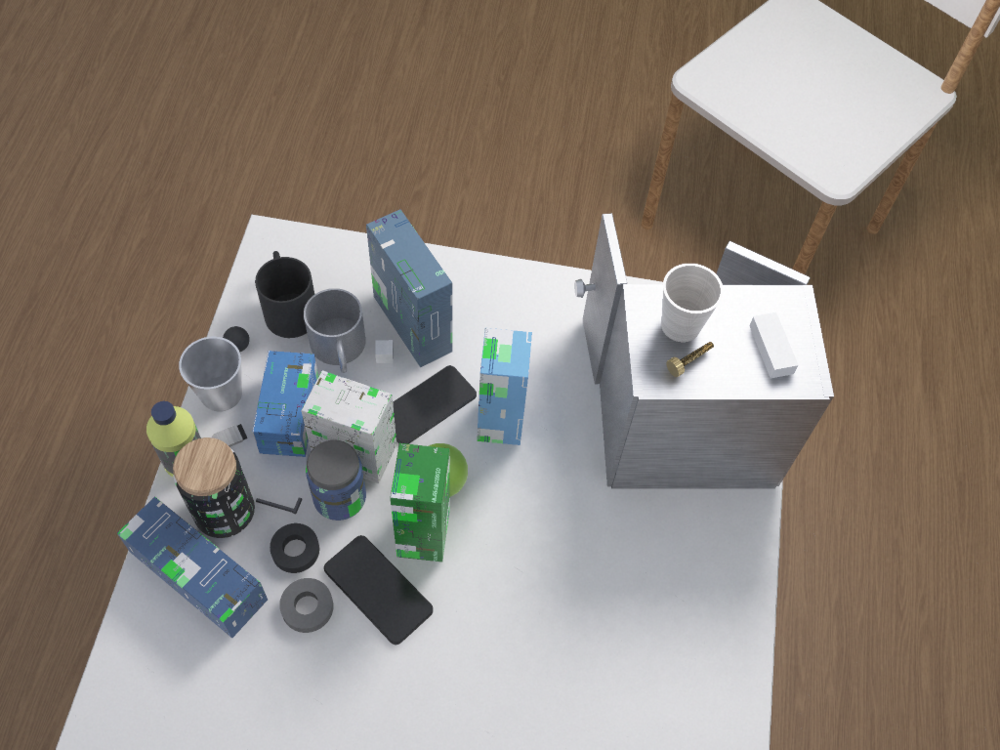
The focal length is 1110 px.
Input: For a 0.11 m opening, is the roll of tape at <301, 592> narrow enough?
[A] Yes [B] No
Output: A
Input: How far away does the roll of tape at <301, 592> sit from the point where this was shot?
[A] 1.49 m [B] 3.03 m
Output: A
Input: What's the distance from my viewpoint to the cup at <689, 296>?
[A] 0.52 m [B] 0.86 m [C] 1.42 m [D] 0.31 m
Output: C
